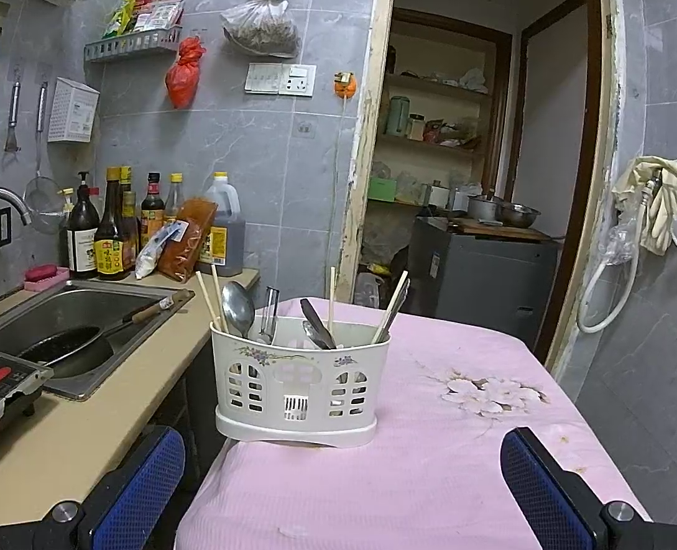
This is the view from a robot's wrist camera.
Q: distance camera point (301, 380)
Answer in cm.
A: 36.6
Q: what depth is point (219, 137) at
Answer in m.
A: 0.915
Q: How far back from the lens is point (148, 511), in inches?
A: 2.9
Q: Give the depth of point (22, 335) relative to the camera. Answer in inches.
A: 22.1
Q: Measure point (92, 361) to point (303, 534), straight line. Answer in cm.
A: 43.3
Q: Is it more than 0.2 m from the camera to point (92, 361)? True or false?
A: true
